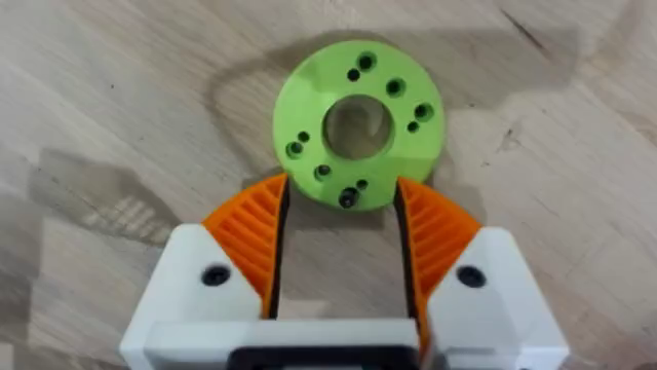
Prompt: Point [492, 68]: less than 0.5 meters from camera?
Response: Yes.

Prompt: Point [361, 151]: more than 0.4 meters from the lens or not?
Response: No.

Prompt: Calculate the distance from point [468, 111] to point [361, 151]. [meters] No need to be exact. Reply in plain English.
Response: Approximately 0.06 meters.

Prompt: In the actual world, point [622, 302] is how far from point [85, 338] (meters)? No need to be exact. Reply in plain English.
Response: About 0.35 meters, straight-line.

Prompt: Distance of point [468, 111] from the lens (meters)? No need to be exact. Reply in plain English.
Response: Point [468, 111] sits about 0.21 meters away.

